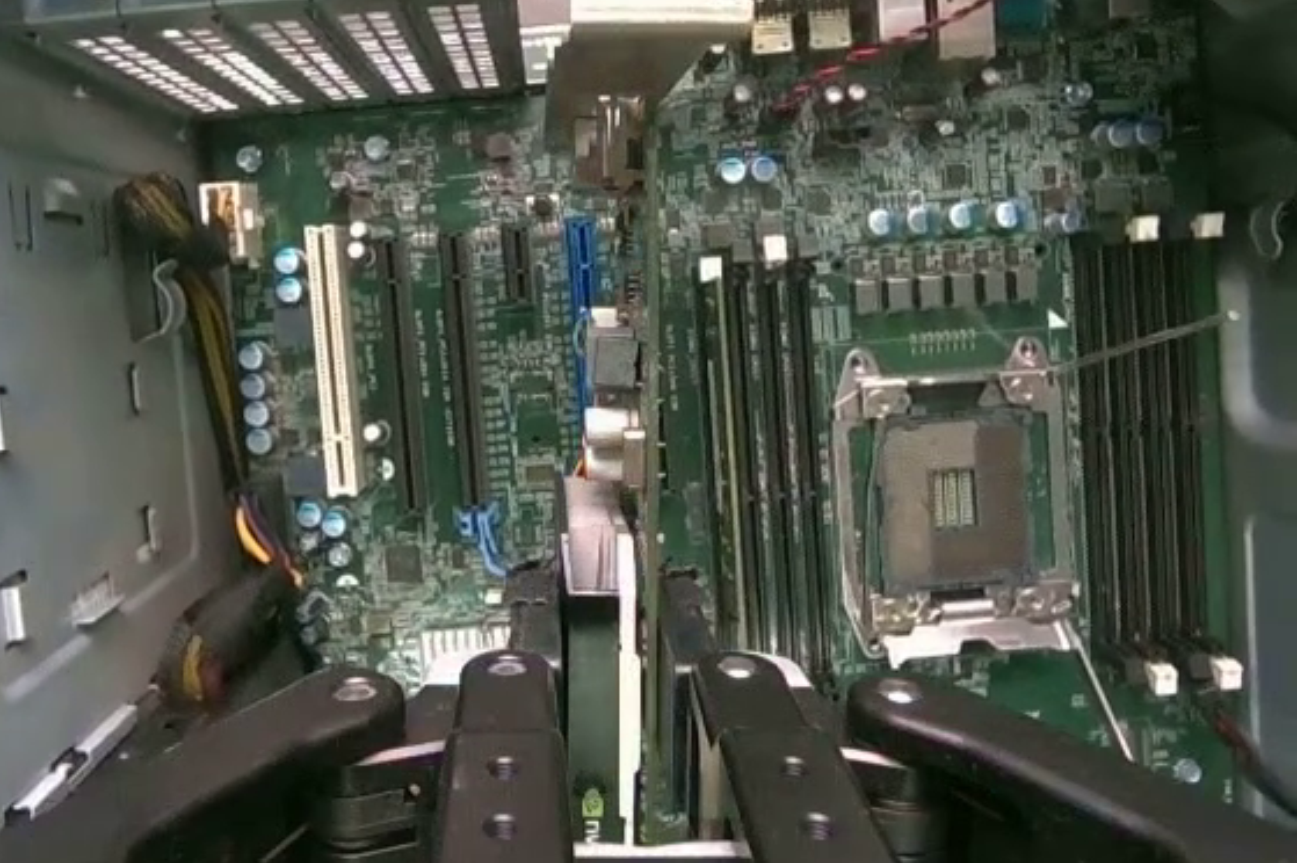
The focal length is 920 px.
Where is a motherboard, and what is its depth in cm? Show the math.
Location: (922, 360)
Opposite edges: (243, 426), (1216, 385)
Apparent size = √((1216 − 243)² + (426 − 385)²) = 974 px
True size ≈ 31.7 cm
Depth = focal length × true size ÷ apparent size = 920 × 31.7 ÷ 974 = 29.9 cm
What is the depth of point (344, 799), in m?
0.093
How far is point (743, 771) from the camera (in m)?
0.084
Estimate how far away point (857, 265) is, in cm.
29.4
